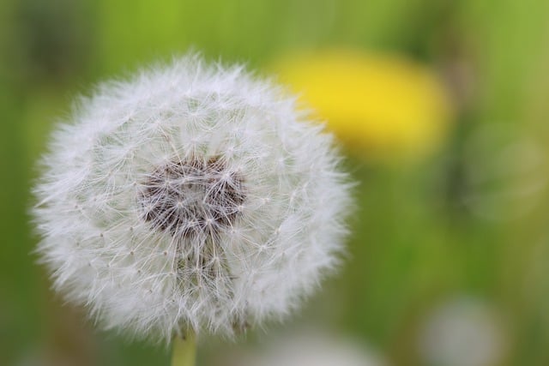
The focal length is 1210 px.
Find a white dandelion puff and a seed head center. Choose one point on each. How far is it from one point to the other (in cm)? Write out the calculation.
White dandelion puff: at (190, 202), depth ≈ 16.0 cm
Seed head center: at (192, 196), depth ≈ 16.0 cm
Gap in the image plane ≈ 0.1 cm
Depth gap = 16.0 - 16.0 = 0.0 cm
Total distance = √(gap in the image plane² + depth gap²) = √(0.1² + 0.0²) = 0.1 cm
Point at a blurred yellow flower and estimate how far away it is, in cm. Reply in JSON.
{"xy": [373, 99], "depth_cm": 26.3}
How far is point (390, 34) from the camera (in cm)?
33.8
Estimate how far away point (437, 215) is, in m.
0.289
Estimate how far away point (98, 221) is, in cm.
16.4
